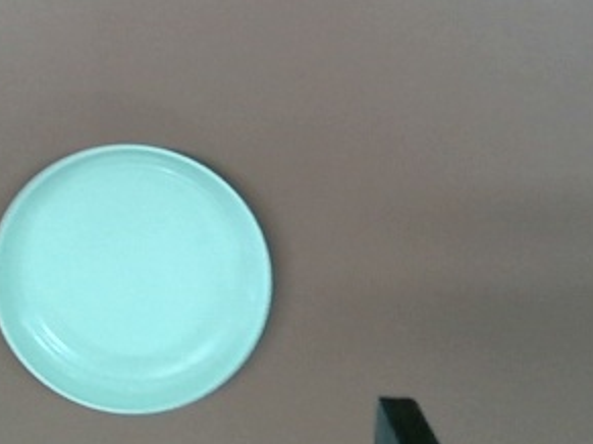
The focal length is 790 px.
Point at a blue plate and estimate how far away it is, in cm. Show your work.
Location: (131, 257)
Edge pixels: (130, 145), (130, 412)
Size in the image = 412 - 145 = 267 px
True size ~ 19.7 cm
Depth = focal length * true size / size in the image = 790 * 19.7 / 267 = 58.3 cm
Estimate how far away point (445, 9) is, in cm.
55.3
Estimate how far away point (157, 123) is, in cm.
56.9
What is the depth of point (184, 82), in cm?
56.5
